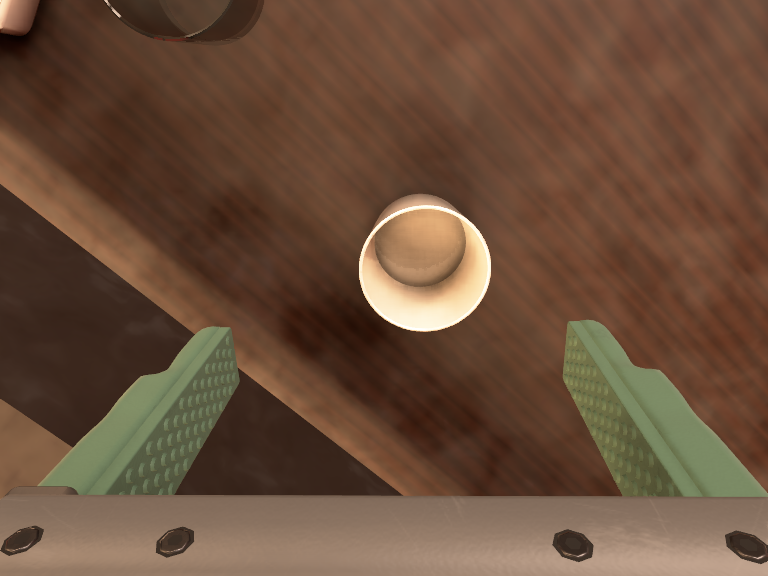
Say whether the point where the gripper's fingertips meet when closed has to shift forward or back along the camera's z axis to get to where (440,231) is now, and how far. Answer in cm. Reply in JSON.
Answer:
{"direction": "forward", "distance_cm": 21.4}

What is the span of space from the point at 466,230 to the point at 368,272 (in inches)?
3.04

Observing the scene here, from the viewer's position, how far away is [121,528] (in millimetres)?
70

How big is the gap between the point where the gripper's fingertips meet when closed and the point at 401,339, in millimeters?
254

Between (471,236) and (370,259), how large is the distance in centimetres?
7.0

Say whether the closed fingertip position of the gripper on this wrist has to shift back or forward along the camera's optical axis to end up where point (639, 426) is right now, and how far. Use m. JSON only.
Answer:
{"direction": "back", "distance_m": 0.056}

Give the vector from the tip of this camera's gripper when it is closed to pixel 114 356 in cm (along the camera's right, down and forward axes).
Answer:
(-15.0, 1.7, 12.2)

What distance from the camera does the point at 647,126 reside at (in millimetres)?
359

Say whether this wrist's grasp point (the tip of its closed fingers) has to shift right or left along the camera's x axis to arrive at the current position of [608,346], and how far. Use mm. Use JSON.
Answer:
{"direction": "right", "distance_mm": 55}

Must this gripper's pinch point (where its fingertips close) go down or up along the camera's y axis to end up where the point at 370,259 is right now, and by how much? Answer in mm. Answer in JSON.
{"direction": "up", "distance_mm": 39}

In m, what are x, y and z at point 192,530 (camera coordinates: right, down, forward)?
(-0.025, 0.032, 0.069)

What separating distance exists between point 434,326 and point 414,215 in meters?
0.09

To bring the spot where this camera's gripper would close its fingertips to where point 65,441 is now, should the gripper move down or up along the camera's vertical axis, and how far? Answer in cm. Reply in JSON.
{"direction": "down", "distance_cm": 4.7}

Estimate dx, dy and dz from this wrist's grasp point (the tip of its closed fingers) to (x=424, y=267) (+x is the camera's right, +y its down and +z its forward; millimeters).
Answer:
(26, -35, 224)

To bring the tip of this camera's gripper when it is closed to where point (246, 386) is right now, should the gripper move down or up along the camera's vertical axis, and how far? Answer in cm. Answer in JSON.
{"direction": "down", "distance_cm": 4.6}

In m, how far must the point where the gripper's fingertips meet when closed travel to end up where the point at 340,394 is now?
0.28

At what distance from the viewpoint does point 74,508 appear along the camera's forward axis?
0.07m

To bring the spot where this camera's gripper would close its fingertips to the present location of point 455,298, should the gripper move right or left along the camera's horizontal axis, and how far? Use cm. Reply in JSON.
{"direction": "right", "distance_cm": 4.4}

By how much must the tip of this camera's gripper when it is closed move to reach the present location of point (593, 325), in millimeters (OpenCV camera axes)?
(56, -9, -13)

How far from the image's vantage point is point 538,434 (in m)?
0.44
